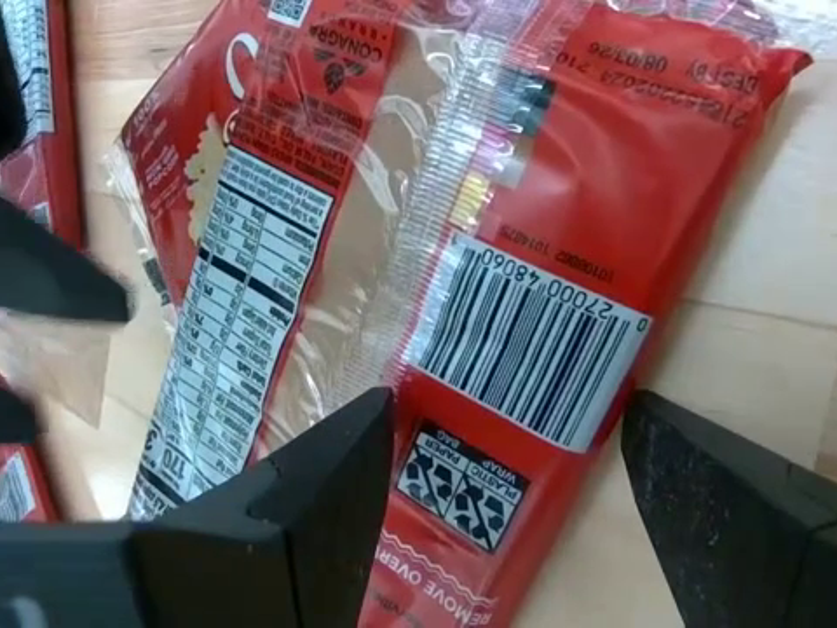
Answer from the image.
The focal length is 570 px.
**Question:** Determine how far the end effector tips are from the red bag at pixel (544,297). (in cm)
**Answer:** 2.7

